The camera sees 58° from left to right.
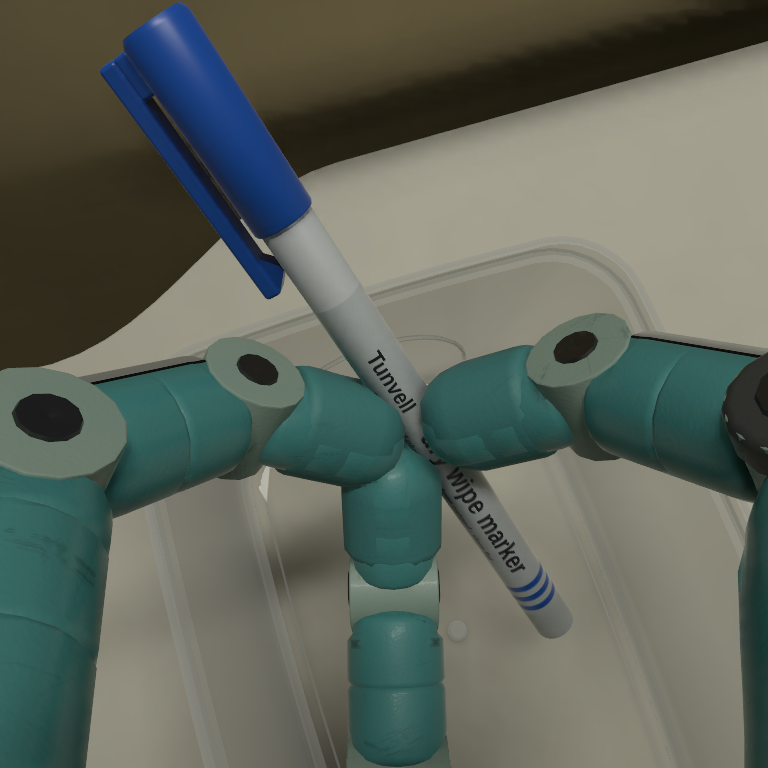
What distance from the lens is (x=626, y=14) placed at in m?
0.27

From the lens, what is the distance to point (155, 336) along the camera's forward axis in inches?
9.48

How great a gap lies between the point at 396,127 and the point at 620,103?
88 millimetres

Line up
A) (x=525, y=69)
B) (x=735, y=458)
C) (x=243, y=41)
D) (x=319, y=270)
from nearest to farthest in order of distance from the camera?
(x=735, y=458)
(x=319, y=270)
(x=243, y=41)
(x=525, y=69)

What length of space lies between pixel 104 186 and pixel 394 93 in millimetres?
115

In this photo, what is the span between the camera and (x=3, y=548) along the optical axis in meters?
0.06

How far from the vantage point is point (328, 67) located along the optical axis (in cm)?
24.1

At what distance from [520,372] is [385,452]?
0.03 metres

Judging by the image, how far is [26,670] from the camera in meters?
0.06

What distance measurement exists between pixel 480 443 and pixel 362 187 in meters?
0.17

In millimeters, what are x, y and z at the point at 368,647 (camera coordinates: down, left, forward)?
(46, 3, 123)

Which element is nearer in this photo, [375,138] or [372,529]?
[372,529]

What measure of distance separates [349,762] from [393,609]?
26 mm

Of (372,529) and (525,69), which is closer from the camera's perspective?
(372,529)

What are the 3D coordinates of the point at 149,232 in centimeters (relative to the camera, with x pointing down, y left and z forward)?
(-6.6, 10.2, 30.4)

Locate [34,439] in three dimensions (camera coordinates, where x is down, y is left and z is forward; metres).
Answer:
(0.006, 0.037, 0.075)

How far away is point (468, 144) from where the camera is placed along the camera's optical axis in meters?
0.26

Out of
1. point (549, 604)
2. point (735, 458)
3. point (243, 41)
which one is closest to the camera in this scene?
point (735, 458)

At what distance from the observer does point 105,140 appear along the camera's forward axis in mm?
239

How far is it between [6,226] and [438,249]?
6.49 inches

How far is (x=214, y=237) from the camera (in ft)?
1.07

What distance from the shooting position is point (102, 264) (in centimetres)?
31.7

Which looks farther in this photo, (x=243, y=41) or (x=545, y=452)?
(x=243, y=41)
